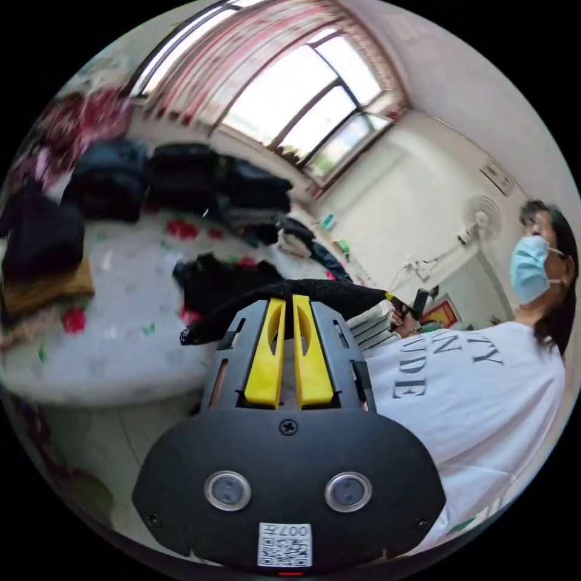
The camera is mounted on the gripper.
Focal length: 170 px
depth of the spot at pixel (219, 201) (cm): 73
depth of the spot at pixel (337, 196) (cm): 248
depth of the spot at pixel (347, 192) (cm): 237
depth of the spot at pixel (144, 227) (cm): 57
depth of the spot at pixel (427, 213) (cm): 168
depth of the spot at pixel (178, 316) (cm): 49
